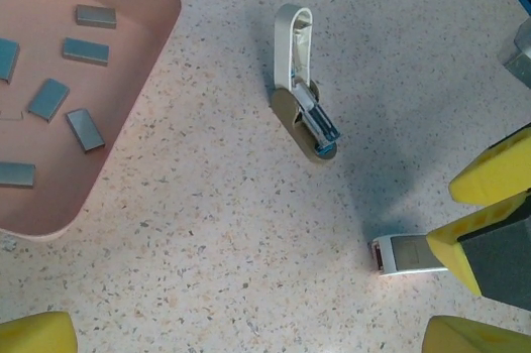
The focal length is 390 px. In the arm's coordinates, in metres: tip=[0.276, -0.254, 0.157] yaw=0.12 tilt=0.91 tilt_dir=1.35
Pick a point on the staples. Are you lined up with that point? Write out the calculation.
Staples: at (47, 100)
Going straight down, the gripper lands at: (143, 338)
Error right in the picture ≈ -0.072 m
Error up in the picture ≈ 0.133 m
Picture right, in the arm's axes = (cos(yaw), sin(yaw)) = (cos(0.12), sin(0.12)) = (0.993, 0.120)
Picture up, in the arm's axes = (-sin(yaw), cos(yaw)) = (-0.120, 0.993)
Move = error right × picture right + error up × picture up = -0.072 × (0.993, 0.120) + 0.133 × (-0.120, 0.993) = (-0.087, 0.123) m
Target = tip + move = (0.276, -0.254) + (-0.087, 0.123) = (0.189, -0.131) m
Length of the move = √((-0.087)² + 0.123²) = 0.151 m
Lined up (within 0.02 m)? 0.151 ≥ 0.02, so no
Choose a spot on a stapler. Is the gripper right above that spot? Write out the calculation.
Stapler: at (303, 101)
Going straight down, the gripper lands at: (143, 338)
Error right in the picture ≈ 0.093 m
Error up in the picture ≈ 0.164 m
Picture right, in the arm's axes = (cos(yaw), sin(yaw)) = (cos(0.12), sin(0.12)) = (0.993, 0.120)
Picture up, in the arm's axes = (-sin(yaw), cos(yaw)) = (-0.120, 0.993)
Move = error right × picture right + error up × picture up = 0.093 × (0.993, 0.120) + 0.164 × (-0.120, 0.993) = (0.073, 0.174) m
Target = tip + move = (0.276, -0.254) + (0.073, 0.174) = (0.349, -0.080) m
Length of the move = √(0.073² + 0.174²) = 0.189 m
Lined up (within 0.02 m)? 0.189 ≥ 0.02, so no
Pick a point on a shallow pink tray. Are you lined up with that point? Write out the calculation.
Shallow pink tray: at (127, 71)
Going straight down, the gripper lands at: (143, 338)
Error right in the picture ≈ -0.029 m
Error up in the picture ≈ 0.168 m
Picture right, in the arm's axes = (cos(yaw), sin(yaw)) = (cos(0.12), sin(0.12)) = (0.993, 0.120)
Picture up, in the arm's axes = (-sin(yaw), cos(yaw)) = (-0.120, 0.993)
Move = error right × picture right + error up × picture up = -0.029 × (0.993, 0.120) + 0.168 × (-0.120, 0.993) = (-0.049, 0.163) m
Target = tip + move = (0.276, -0.254) + (-0.049, 0.163) = (0.227, -0.091) m
Length of the move = √((-0.049)² + 0.163²) = 0.170 m
Lined up (within 0.02 m)? 0.170 ≥ 0.02, so no
